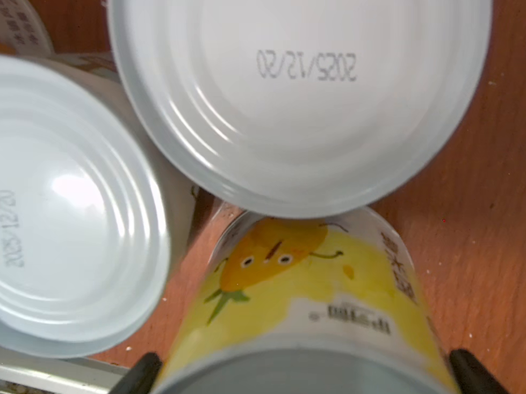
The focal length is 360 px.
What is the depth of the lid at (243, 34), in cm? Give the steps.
Actual size ≈ 7.5 cm
Endpoints: (110, 34), (488, 34)
Apparent size = 488 - 110 = 378 px
Depth = focal length · actual size / apparent size = 360 · 7.5 / 378 = 7.1 cm
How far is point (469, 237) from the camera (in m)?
0.15
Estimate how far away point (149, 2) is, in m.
0.07
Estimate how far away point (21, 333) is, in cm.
10.1
